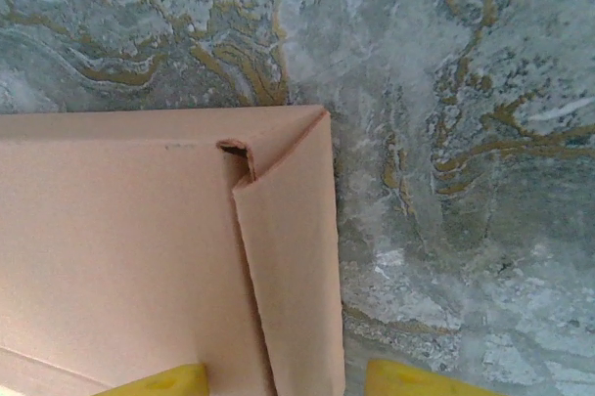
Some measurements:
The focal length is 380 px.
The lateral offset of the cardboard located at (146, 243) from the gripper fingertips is 3.0 centimeters to the left.
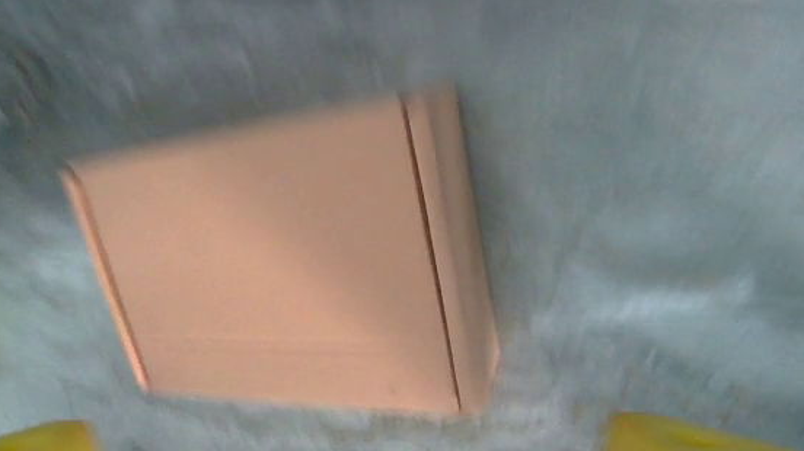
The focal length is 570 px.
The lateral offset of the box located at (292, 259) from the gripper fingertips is 1.8 centimeters to the left.
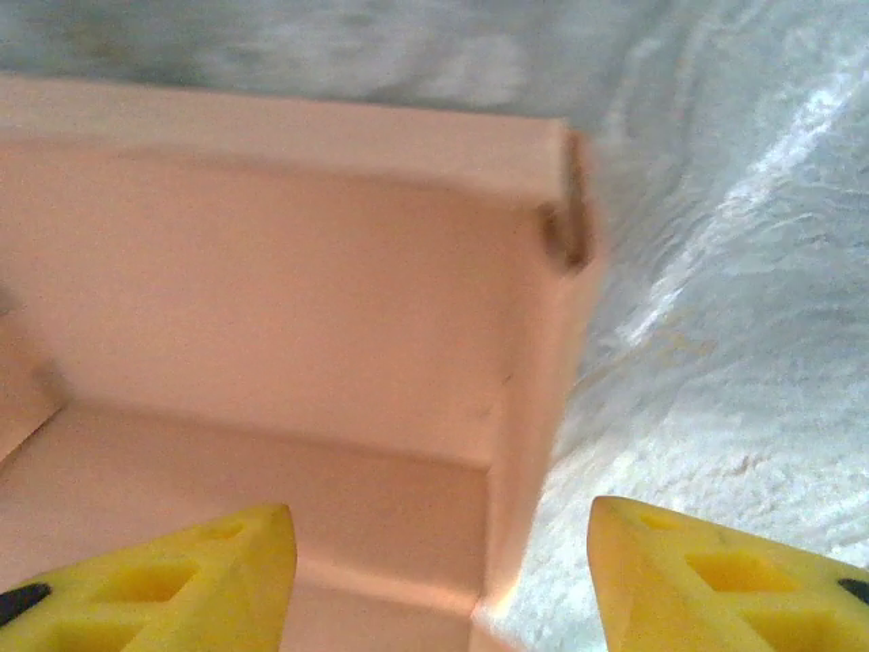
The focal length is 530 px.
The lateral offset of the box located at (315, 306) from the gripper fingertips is 2.9 centimeters to the left.
